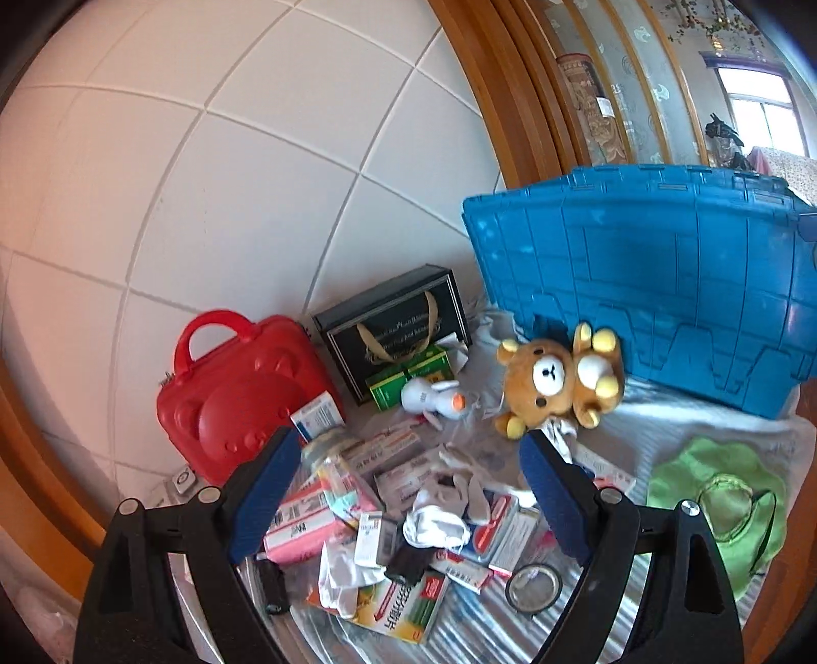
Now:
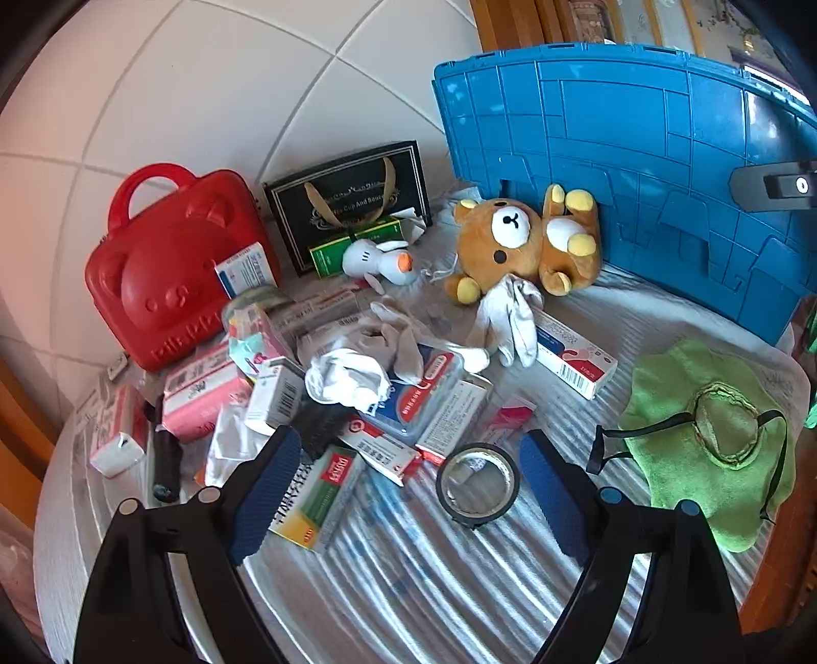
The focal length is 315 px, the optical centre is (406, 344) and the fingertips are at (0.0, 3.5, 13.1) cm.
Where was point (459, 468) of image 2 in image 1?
[520, 579]
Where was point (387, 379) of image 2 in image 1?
[466, 527]
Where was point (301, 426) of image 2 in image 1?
[400, 560]
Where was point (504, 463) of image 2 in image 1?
[551, 572]
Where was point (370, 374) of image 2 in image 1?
[454, 525]
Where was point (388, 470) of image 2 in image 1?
[469, 584]
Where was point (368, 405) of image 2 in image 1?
[455, 546]
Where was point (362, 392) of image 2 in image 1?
[451, 539]
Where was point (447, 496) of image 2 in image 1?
[513, 598]
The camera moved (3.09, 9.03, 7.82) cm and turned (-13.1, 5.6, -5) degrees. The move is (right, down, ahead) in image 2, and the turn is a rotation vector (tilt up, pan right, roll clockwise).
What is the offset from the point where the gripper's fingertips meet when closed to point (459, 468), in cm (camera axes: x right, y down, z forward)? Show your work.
Match in image 1: (520, 579)
Lens distortion: too large to triangulate
Estimated depth ≈ 20.7 cm
Right of the camera ≈ 3.8 cm
Down from the camera ≈ 8.7 cm
From the fingertips = (right, down, depth) − fingertips = (3.8, 8.7, 20.7) − (0.0, 3.5, 13.1) = (3.8, 5.2, 7.6) cm
Between the fingers? no
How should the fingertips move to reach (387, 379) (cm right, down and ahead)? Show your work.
Match in image 1: (466, 527)
Lens distortion: too large to triangulate
Estimated depth ≈ 21.2 cm
Right of the camera = (x − centre x) × depth ÷ focal length = (387 − 406) × 21.2 ÷ 315 = -1.3 cm
Down from the camera = (y − centre y) × depth ÷ focal length = (379 − 344) × 21.2 ÷ 315 = 2.4 cm
From the fingertips = (right, down, depth) − fingertips = (-1.3, 2.4, 21.2) − (0.0, 3.5, 13.1) = (-1.3, -1.1, 8.1) cm
Between the fingers? no
